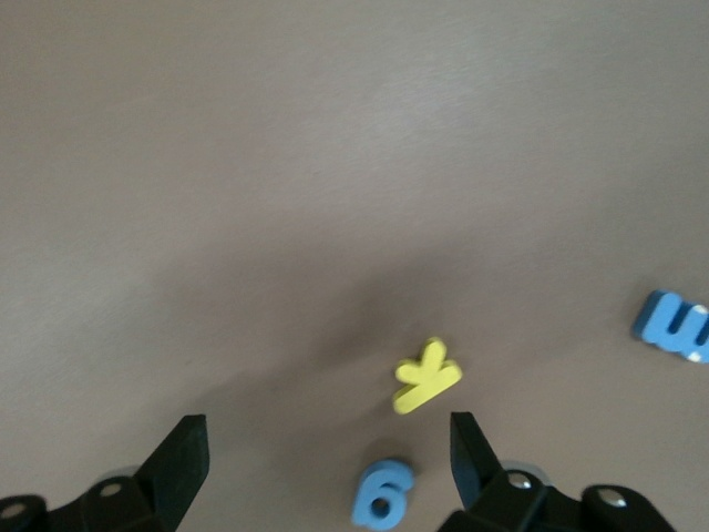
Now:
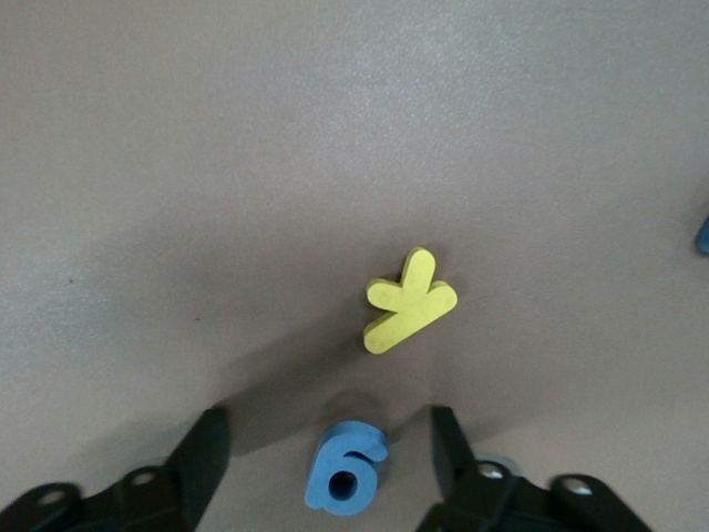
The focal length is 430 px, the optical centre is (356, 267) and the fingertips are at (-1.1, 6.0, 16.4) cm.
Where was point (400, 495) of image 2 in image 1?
[423, 515]
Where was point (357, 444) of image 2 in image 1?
[391, 478]
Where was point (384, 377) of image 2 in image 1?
[410, 428]
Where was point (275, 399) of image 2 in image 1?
[329, 445]
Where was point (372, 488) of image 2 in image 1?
[402, 509]
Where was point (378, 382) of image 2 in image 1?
[405, 432]
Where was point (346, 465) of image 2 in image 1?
[383, 493]
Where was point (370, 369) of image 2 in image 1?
[399, 423]
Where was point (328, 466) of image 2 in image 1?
[369, 494]
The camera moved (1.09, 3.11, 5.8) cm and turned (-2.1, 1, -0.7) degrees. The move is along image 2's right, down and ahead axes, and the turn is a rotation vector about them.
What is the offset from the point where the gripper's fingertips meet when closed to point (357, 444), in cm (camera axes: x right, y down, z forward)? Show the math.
In image 1: (391, 478)
Lens distortion: small
Corrected for the turn = (391, 478) rotated by (2.1, -1, 0.7) degrees = (380, 459)
Shift in x = 380 - 357 = 23 px
Pixels from centre = 380 - 356 = 24 px
Depth = (focal length * move right - pixels from centre * move ahead) / shift = (430 * 1.09 - 24 * 5.8) / 23 = (468.7 - 139.2) / 23 = 329.5 / 23 = 14.3 cm
Right of the camera = (x - centre x) * depth / focal length = (357 - 356) * 14.3 / 430 = 0.0 cm
Down from the camera = (y - centre y) * depth / focal length = (444 - 267) * 14.3 / 430 = 5.9 cm
Offset = (right, down, depth) - fingertips = (0.0, 5.9, 14.3) - (-1.1, 6.0, 16.4) = (1.1, -0.1, -2.1) cm
Would closing now pinch that exact spot? yes
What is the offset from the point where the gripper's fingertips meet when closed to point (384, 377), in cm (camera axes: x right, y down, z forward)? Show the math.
In image 1: (410, 428)
Lens distortion: small
Corrected for the turn = (410, 428) rotated by (2.1, -1, 0.7) degrees = (400, 411)
Shift in y = 411 - 377 = 34 px
Pixels from centre = 411 - 267 = 144 px
Depth = (focal length * move down - pixels from centre * move ahead) / shift = (430 * 3.11 - 144 * 5.8) / 34 = (1337.3 - 835.2) / 34 = 502.1 / 34 = 14.8 cm
Right of the camera = (x - centre x) * depth / focal length = (384 - 356) * 14.8 / 430 = 1.0 cm
Down from the camera = (y - centre y) * depth / focal length = (377 - 267) * 14.8 / 430 = 3.8 cm
Offset = (right, down, depth) - fingertips = (1.0, 3.8, 14.8) - (-1.1, 6.0, 16.4) = (2.1, -2.2, -1.6) cm
Would closing now pinch that exact spot? no
